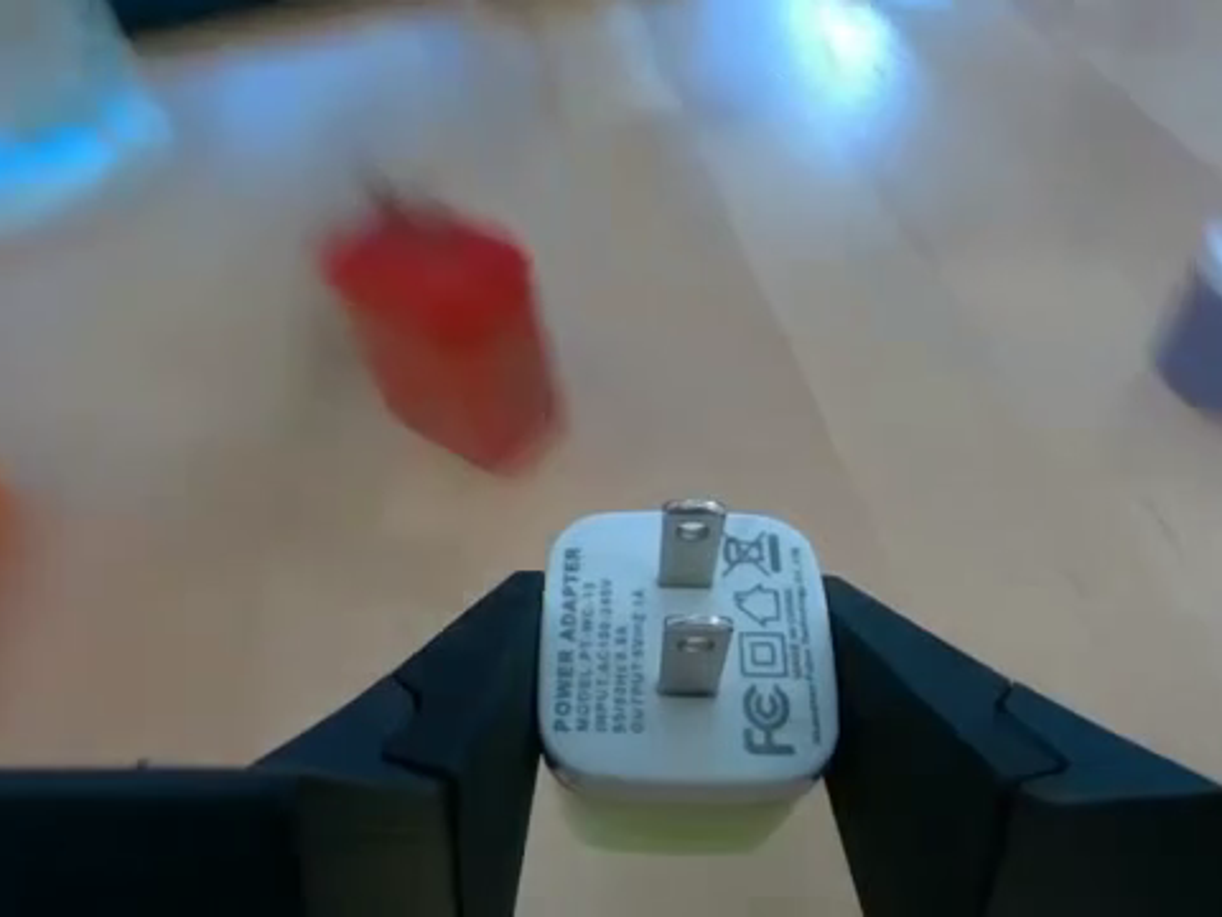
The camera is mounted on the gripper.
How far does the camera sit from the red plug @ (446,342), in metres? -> Approximately 0.173 m.
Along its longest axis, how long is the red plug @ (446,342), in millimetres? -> I'd say 72 mm.
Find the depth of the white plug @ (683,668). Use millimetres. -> Depth: 86 mm.
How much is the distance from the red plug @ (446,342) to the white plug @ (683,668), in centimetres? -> Roughly 10.6 cm.
